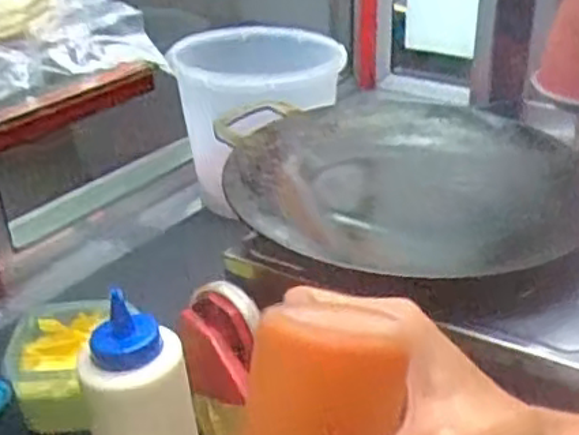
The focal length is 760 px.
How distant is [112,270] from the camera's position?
883mm

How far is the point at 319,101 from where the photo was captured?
2.806ft

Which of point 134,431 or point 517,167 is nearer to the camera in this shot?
point 134,431

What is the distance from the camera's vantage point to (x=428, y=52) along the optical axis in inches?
51.25

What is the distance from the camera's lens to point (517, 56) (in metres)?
0.99

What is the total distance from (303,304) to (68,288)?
1.997 ft

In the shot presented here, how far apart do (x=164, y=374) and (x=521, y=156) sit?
431 millimetres

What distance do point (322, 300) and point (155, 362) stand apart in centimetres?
15.7

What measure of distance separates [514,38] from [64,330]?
65.4cm

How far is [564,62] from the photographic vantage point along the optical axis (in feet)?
2.65

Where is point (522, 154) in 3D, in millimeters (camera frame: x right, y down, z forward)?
(225, -61, 719)

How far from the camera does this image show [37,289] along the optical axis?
841 millimetres

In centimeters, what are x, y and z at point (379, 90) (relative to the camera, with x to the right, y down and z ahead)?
(14.4, -20.1, 121.3)

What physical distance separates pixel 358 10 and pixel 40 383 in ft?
2.39

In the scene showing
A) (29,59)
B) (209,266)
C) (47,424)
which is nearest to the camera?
(29,59)

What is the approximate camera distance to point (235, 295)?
578 millimetres

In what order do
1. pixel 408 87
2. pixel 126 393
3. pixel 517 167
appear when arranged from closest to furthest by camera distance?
pixel 126 393 < pixel 517 167 < pixel 408 87

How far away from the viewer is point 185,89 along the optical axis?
31.25 inches

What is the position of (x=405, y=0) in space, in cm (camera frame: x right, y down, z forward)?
(17.9, -33.2, 117.1)

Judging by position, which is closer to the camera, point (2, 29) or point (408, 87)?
point (2, 29)

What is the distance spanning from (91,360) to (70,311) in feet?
0.85

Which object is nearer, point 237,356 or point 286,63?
point 237,356

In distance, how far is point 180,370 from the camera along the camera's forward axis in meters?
0.44
